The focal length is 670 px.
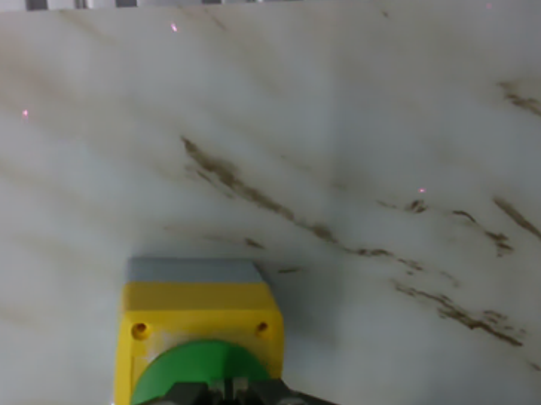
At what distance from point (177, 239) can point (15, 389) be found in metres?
0.115

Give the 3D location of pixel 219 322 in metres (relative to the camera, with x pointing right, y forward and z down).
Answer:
(-0.022, 0.286, 0.051)

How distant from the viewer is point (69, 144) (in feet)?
1.043

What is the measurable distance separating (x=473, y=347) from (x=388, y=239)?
87 millimetres

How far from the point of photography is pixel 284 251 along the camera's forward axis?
35.5 cm

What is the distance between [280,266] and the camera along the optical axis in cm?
35.7

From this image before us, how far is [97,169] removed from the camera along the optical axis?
324 millimetres

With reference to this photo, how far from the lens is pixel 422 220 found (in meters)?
0.366

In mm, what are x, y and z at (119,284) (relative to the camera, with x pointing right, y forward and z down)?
(-77, 340, 42)

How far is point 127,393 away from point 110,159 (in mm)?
113

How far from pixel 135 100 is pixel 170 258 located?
0.083m

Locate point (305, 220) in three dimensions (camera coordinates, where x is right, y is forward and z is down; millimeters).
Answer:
(18, 353, 9)

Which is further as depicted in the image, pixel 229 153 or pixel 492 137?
pixel 492 137

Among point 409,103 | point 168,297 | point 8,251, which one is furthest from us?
point 409,103

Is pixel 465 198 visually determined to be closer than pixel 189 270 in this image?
No

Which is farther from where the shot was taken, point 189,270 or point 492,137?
point 492,137

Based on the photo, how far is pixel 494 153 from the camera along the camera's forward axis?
36.5cm

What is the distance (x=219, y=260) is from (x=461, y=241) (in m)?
0.134

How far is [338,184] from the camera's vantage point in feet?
1.153

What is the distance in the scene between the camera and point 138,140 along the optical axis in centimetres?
32.4

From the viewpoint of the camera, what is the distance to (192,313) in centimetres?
28.3

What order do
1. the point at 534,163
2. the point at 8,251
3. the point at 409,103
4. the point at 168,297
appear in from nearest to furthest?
the point at 168,297, the point at 8,251, the point at 409,103, the point at 534,163

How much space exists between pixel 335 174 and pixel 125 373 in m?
0.146
